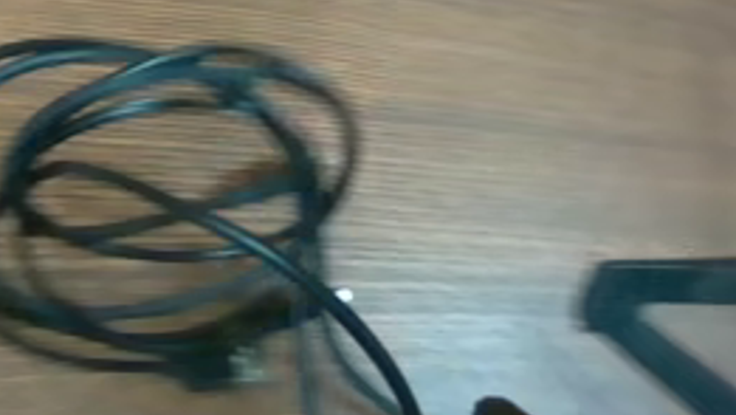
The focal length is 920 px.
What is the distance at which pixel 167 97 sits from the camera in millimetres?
289

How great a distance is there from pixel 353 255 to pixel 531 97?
0.108 m

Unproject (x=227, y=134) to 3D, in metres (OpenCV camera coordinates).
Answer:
(-0.047, -0.024, 0.299)

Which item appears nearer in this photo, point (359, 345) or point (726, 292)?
point (726, 292)

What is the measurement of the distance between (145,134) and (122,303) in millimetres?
53

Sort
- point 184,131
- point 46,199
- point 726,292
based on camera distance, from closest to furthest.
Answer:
point 726,292 < point 46,199 < point 184,131

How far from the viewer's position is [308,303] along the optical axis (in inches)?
12.02

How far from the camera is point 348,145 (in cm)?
32.4

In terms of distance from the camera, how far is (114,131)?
27.7 centimetres

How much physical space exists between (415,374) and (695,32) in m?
0.221

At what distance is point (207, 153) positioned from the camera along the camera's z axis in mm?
294

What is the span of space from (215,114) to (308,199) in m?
0.043

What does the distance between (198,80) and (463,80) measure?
111 millimetres

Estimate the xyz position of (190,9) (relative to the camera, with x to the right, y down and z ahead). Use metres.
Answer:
(-0.060, -0.066, 0.298)

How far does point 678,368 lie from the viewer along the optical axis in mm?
243

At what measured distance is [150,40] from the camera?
289mm

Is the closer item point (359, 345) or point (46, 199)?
point (46, 199)

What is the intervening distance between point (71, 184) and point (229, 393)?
3.17 inches

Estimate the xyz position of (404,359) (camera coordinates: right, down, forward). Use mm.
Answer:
(11, 51, 322)

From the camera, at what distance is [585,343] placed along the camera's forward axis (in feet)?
1.208

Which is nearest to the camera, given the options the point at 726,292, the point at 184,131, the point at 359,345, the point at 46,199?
the point at 726,292

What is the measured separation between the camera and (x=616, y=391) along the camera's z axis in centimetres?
37.3
